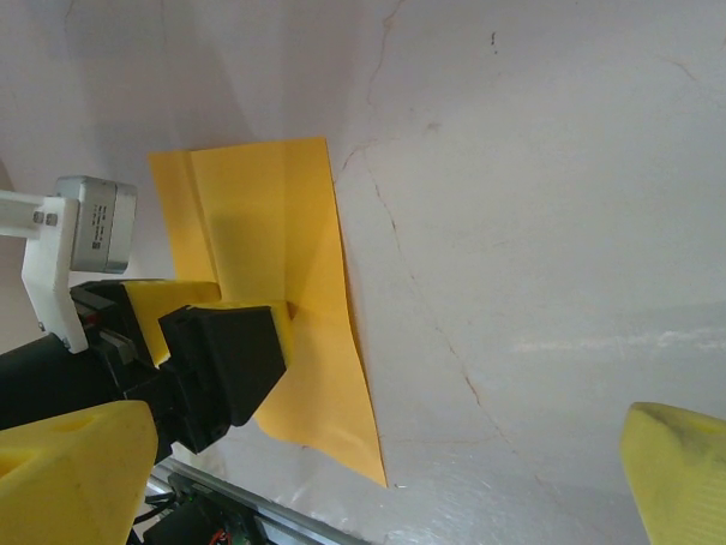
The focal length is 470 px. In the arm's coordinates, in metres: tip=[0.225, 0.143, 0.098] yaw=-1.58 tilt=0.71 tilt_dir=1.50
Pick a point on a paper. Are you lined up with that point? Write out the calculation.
Paper: pixel (252, 217)
Where the gripper would land, going straight down: (562, 277)
Offset right in the image ≈ -0.174 m
Offset up in the image ≈ -0.021 m (as if seen from straight overhead; perspective puts the point's pixel above the landing spot)
Image right, in the arm's axes = (cos(yaw), sin(yaw)) = (cos(-1.58), sin(-1.58)) = (-0.009, -1.000)
Image up, in the arm's axes = (-sin(yaw), cos(yaw)) = (1.000, -0.009)
Move = offset right × image right + offset up × image up = -0.174 × (-0.009, -1.000) + (-0.021) × (1.000, -0.009) = (-0.019, 0.174) m
New position = tip + move = (0.225, 0.143) + (-0.019, 0.174) = (0.206, 0.317) m
Length of the move = √((-0.019)² + 0.174²) = 0.175 m
Lined up (within 0.02 m)? 0.175 ≥ 0.02, so no
